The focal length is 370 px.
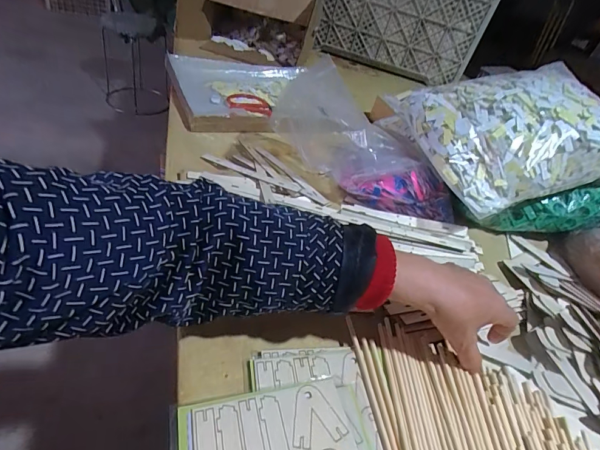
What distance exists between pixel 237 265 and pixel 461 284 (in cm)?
20.9

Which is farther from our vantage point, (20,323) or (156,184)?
(156,184)

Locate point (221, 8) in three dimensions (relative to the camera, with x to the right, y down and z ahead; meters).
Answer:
(-0.232, -0.643, 1.056)

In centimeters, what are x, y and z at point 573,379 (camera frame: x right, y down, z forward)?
(31.0, 17.4, 43.5)

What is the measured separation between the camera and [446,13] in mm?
1121

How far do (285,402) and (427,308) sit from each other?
0.152 meters

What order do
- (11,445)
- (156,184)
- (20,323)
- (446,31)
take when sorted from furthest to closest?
1. (446,31)
2. (11,445)
3. (156,184)
4. (20,323)

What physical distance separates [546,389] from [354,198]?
338 millimetres

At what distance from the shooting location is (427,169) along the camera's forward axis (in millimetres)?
589

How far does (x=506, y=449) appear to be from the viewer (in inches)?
13.41

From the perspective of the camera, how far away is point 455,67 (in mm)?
1217

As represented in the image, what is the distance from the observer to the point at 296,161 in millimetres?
700

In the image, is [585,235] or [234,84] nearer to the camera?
[585,235]

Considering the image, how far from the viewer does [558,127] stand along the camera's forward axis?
1.804ft

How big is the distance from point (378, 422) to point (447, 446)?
0.197ft

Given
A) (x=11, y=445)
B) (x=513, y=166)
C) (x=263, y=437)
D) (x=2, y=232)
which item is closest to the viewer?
(x=2, y=232)

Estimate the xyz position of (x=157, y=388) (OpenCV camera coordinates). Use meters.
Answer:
(-0.366, 0.417, 0.978)

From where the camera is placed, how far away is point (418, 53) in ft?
3.954

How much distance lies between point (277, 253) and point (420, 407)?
20.5 centimetres

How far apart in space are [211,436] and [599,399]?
0.415 metres

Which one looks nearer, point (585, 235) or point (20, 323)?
point (20, 323)

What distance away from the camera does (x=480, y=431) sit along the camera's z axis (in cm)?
35.0

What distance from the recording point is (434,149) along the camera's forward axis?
569 mm
